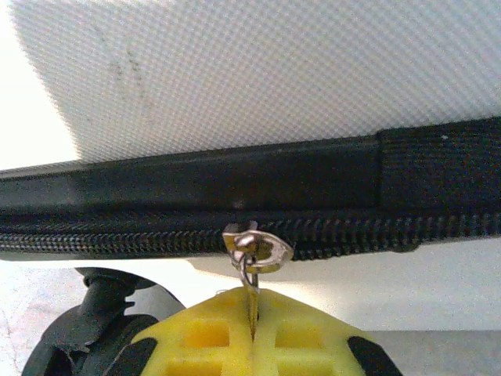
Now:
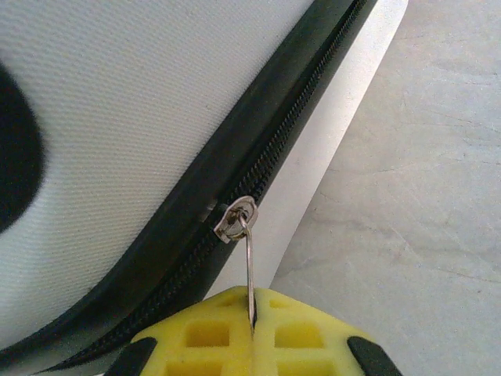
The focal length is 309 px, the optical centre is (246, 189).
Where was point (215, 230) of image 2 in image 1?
moved
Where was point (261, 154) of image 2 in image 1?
moved
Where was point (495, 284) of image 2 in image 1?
out of view
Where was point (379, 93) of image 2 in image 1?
out of view
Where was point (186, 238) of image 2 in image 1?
moved
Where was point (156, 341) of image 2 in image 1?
on the gripper
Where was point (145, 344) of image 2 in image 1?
on the gripper
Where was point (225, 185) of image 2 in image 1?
moved
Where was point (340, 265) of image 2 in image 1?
out of view
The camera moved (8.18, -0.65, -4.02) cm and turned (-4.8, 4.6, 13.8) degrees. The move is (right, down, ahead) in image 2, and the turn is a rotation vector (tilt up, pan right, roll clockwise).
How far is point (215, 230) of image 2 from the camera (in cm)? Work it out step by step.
In image 1: it moved, so can't triangulate
Depth by eye ≈ 8.4 cm
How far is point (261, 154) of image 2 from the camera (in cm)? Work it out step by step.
In image 1: it moved, so can't triangulate
Depth by eye ≈ 8.9 cm
